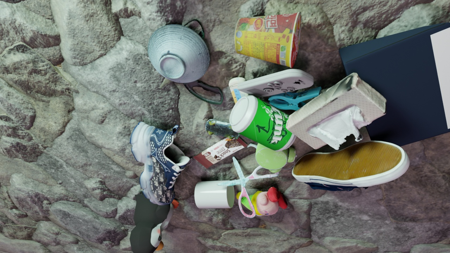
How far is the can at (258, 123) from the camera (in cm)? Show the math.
Edges: (232, 108), (294, 139)
Physical span across the view ≈ 15.6 cm
Span in the image = √((294 - 232)² + (139 - 108)²) = 69 px
Focal length ≈ 320 px
Depth = focal length × physical span / span in the image = 320 × 15.6 / 69 = 72.3 cm
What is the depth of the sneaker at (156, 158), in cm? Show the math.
Edges: (143, 122), (164, 205)
Physical span across the view ≈ 23.3 cm
Span in the image = √((164 - 143)² + (205 - 122)²) = 86 px
Depth = focal length × physical span / span in the image = 320 × 23.3 / 86 = 86.7 cm
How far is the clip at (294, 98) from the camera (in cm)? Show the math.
Edges: (268, 99), (321, 90)
Physical span across the view ≈ 11.6 cm
Span in the image = √((321 - 268)² + (99 - 90)²) = 54 px
Depth = focal length × physical span / span in the image = 320 × 11.6 / 54 = 68.7 cm
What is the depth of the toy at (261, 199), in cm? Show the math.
Edges: (240, 203), (284, 196)
Physical span across the view ≈ 12.7 cm
Span in the image = √((284 - 240)² + (203 - 196)²) = 45 px
Depth = focal length × physical span / span in the image = 320 × 12.7 / 45 = 90.3 cm
